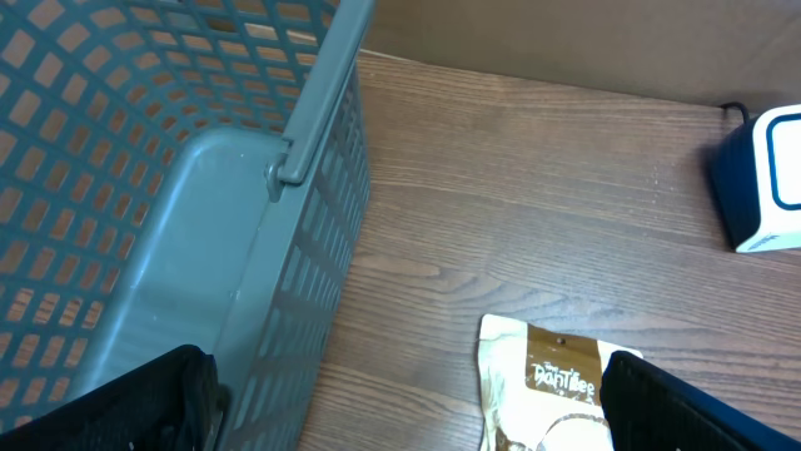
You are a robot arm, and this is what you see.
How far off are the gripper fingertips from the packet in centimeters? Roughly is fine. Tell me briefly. 31 cm, roughly.
